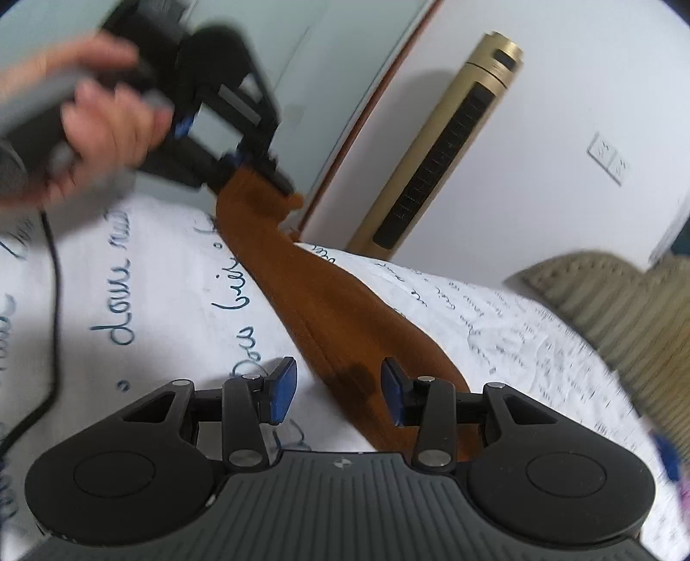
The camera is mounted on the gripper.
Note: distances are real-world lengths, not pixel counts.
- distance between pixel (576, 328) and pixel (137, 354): 119.3 cm
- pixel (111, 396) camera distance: 9.7 cm
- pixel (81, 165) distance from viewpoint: 8.6 cm
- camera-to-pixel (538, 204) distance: 87.0 cm
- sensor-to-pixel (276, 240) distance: 22.6 cm
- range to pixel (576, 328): 89.7 cm
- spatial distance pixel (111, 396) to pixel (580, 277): 114.5 cm
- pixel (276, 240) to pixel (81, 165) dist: 15.0 cm
